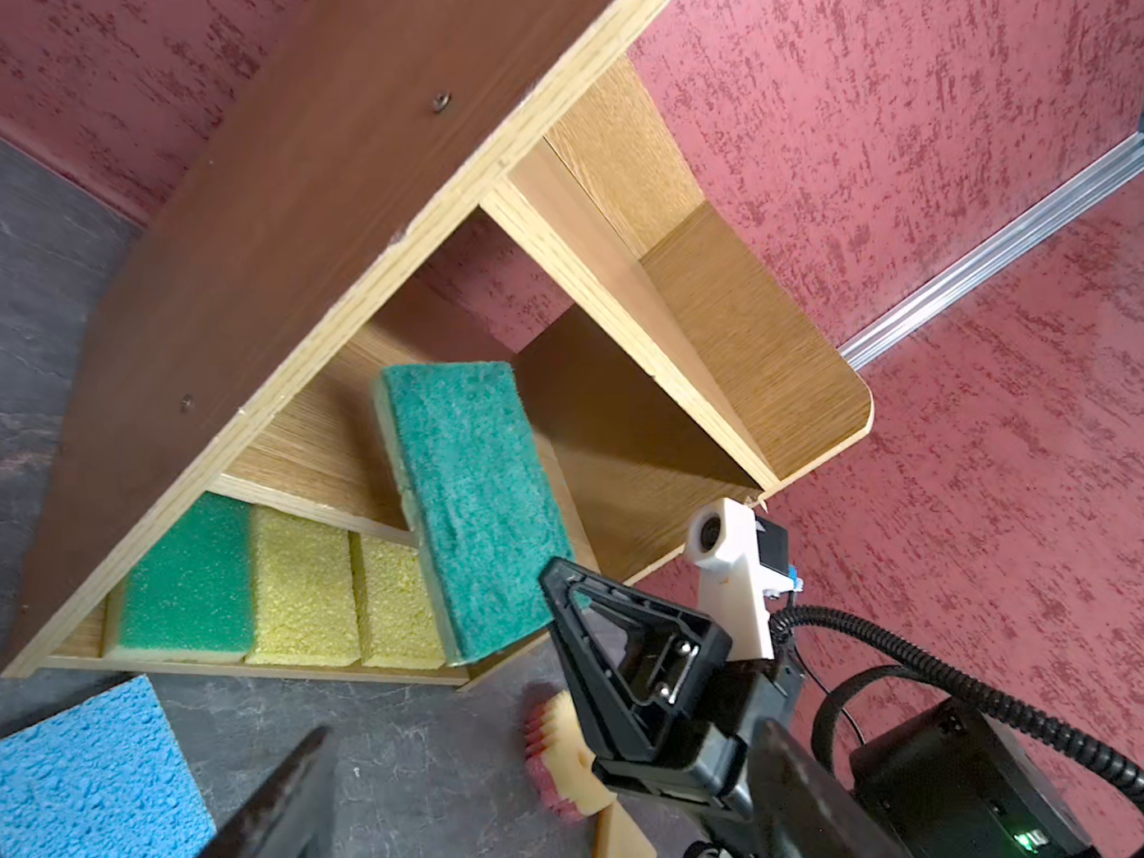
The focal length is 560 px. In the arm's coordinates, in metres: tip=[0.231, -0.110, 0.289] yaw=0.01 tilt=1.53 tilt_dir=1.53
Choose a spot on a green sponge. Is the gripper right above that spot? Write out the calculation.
Green sponge: at (482, 512)
Spot straight below the gripper: below the image
Gap right in the image ≈ 0.023 m
Gap up in the image ≈ 0.132 m
Image right, in the arm's axes = (cos(yaw), sin(yaw)) = (cos(0.01), sin(0.01)) = (1.000, 0.010)
Image up, in the arm's axes = (-sin(yaw), cos(yaw)) = (-0.010, 1.000)
Move = gap right × image right + gap up × image up = 0.023 × (1.000, 0.010) + 0.132 × (-0.010, 1.000) = (0.022, 0.132) m
New position = tip + move = (0.231, -0.110) + (0.022, 0.132) = (0.253, 0.022) m
Length of the move = √(0.022² + 0.132²) = 0.134 m
Lined up (within 0.02 m)? 0.134 ≥ 0.02, so no
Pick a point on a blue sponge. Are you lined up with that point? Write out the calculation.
Blue sponge: at (93, 817)
Spot straight below the gripper: below the image
Gap right in the image ≈ 0.000 m
Gap up in the image ≈ 0.086 m
Image right, in the arm's axes = (cos(yaw), sin(yaw)) = (cos(0.01), sin(0.01)) = (1.000, 0.010)
Image up, in the arm's axes = (-sin(yaw), cos(yaw)) = (-0.010, 1.000)
Move = gap right × image right + gap up × image up = 0.000 × (1.000, 0.010) + 0.086 × (-0.010, 1.000) = (-0.001, 0.086) m
New position = tip + move = (0.231, -0.110) + (-0.001, 0.086) = (0.230, -0.024) m
Length of the move = √((-0.001)² + 0.086²) = 0.086 m
Lined up (within 0.02 m)? 0.086 ≥ 0.02, so no
